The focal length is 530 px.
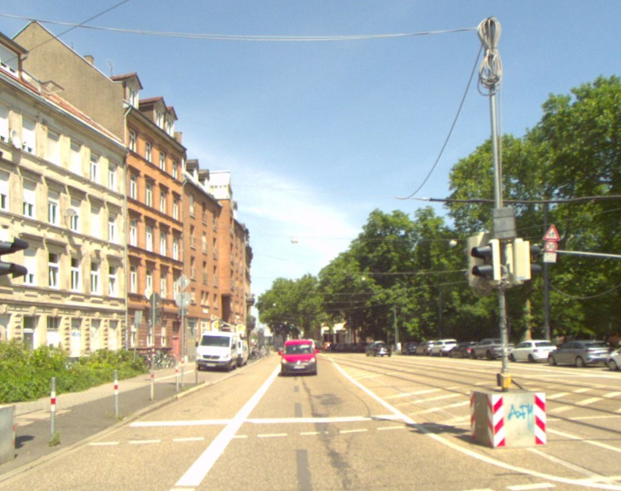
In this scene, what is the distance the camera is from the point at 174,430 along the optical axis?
995 centimetres

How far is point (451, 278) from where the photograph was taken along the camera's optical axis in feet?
186

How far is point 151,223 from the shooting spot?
129 feet

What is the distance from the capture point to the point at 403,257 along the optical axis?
7547 centimetres

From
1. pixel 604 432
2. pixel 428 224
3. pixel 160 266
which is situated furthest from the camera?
pixel 428 224

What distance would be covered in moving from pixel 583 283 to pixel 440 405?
50.1 metres

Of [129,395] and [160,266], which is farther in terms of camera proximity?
[160,266]

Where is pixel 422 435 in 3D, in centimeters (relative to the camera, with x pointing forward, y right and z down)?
(889, 188, 325)

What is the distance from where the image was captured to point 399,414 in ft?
37.7

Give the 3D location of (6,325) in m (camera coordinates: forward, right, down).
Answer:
(25.15, -15.27, 3.87)

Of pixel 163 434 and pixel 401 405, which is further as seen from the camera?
pixel 401 405

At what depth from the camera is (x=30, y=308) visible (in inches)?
1045

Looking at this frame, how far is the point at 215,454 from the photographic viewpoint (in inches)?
302

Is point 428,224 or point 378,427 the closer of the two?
point 378,427

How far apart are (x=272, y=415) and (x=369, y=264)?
6598 cm

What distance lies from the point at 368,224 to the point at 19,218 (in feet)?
183

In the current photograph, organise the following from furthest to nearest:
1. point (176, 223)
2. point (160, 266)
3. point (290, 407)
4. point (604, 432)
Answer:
point (176, 223) > point (160, 266) > point (290, 407) > point (604, 432)

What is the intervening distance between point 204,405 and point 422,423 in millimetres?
6659

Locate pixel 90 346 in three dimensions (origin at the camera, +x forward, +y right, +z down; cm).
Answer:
(3074, -1346, 604)

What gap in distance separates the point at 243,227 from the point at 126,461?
58138 mm

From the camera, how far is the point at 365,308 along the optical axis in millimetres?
76021

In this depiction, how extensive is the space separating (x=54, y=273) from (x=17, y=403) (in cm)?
1811

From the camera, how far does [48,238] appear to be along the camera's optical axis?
28.6 metres
